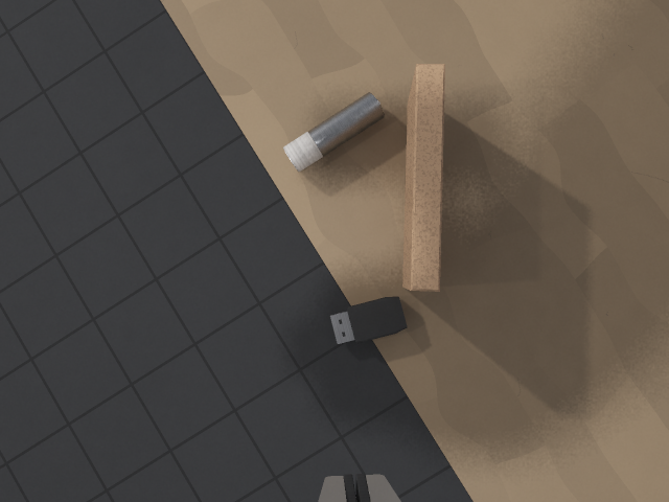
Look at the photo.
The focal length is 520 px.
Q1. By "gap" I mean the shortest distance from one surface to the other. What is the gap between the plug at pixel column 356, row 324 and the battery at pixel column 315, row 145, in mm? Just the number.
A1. 70

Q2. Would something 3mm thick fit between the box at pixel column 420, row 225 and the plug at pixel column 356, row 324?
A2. Yes

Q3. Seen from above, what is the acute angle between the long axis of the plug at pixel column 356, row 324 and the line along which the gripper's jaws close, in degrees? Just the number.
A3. 14

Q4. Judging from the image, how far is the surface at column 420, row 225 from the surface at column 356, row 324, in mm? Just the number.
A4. 65

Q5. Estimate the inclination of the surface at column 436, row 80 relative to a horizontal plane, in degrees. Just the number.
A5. 0

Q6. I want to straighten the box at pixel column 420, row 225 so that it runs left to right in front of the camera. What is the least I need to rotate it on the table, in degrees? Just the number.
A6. 88

